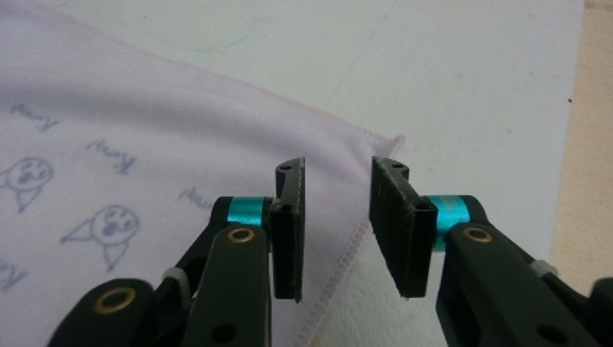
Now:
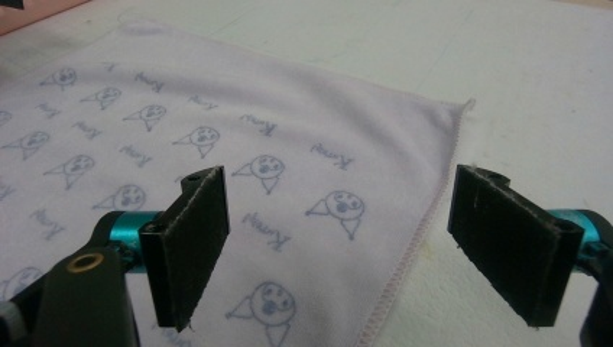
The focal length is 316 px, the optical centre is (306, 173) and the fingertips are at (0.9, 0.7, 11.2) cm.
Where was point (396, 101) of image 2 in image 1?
[309, 123]
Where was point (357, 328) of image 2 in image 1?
out of view
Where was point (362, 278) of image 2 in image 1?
out of view
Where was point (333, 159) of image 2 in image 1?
[207, 211]
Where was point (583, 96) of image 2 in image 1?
[520, 109]
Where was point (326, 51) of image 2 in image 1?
[222, 37]
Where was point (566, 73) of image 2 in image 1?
[505, 75]
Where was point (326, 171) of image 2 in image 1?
[195, 230]
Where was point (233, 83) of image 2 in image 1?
[86, 85]
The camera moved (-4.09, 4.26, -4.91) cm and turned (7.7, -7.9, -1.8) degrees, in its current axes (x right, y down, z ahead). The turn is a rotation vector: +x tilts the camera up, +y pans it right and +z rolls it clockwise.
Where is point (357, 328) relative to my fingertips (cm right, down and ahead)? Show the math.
Match in image 1: out of view, so can't triangulate
Estimated depth ≈ 12.9 cm
Right of the camera = (x - centre x) · depth / focal length = (357 - 306) · 12.9 / 316 = 2.1 cm
Down from the camera = (y - centre y) · depth / focal length = (328 - 173) · 12.9 / 316 = 6.3 cm
From the fingertips = (right, down, depth) - fingertips = (2.1, 6.3, 12.9) - (0.9, 0.7, 11.2) = (1.2, 5.6, 1.7) cm
Is that point where the fingertips would close? no
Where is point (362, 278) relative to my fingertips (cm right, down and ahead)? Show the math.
Match in image 1: out of view, so can't triangulate
Estimated depth ≈ 14.2 cm
Right of the camera = (x - centre x) · depth / focal length = (362 - 306) · 14.2 / 316 = 2.5 cm
Down from the camera = (y - centre y) · depth / focal length = (278 - 173) · 14.2 / 316 = 4.7 cm
From the fingertips = (right, down, depth) - fingertips = (2.5, 4.7, 14.2) - (0.9, 0.7, 11.2) = (1.6, 4.0, 3.0) cm
Is that point where the fingertips would close? no
